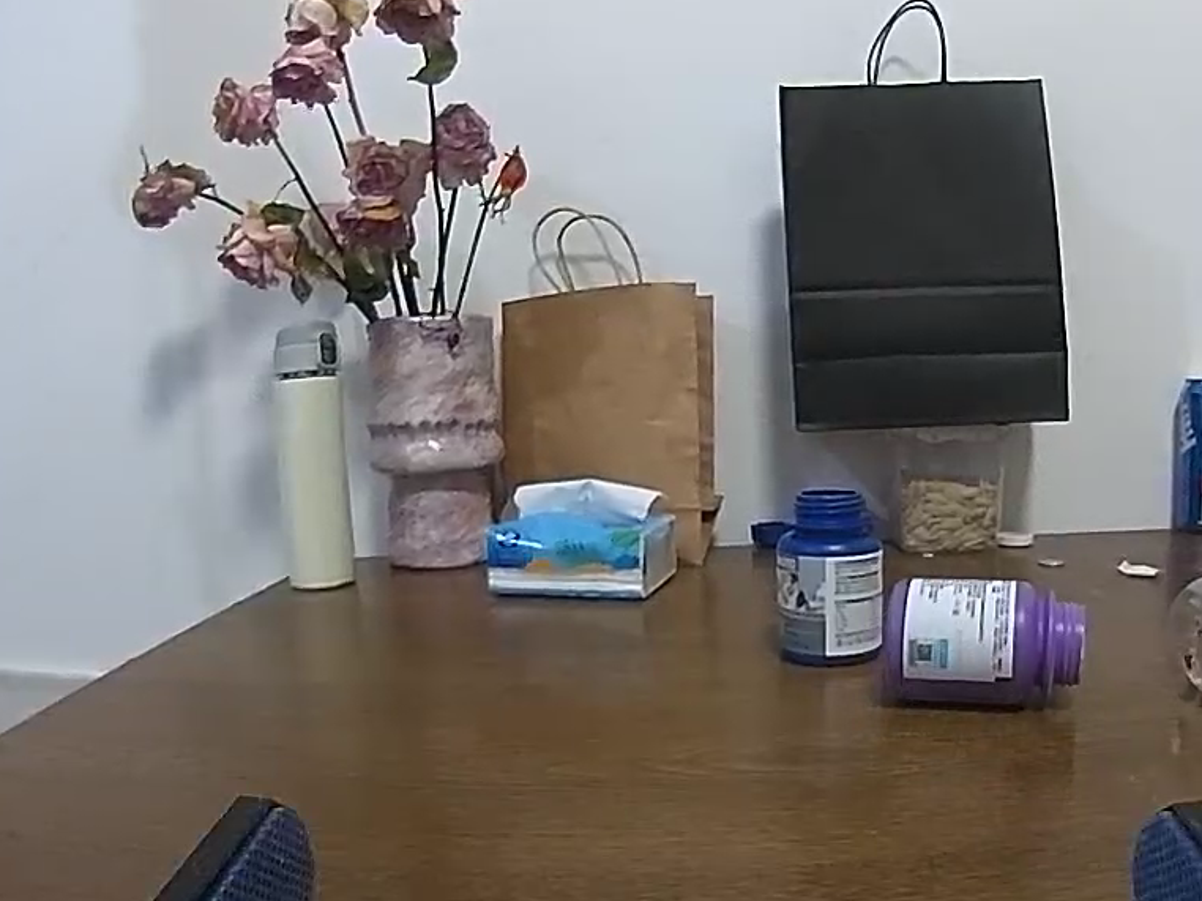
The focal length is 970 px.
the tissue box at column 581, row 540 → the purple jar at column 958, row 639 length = 37.7 centimetres
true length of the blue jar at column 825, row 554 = 10.4 centimetres
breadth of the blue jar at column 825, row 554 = 6.2 centimetres
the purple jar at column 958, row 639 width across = 6.2 centimetres
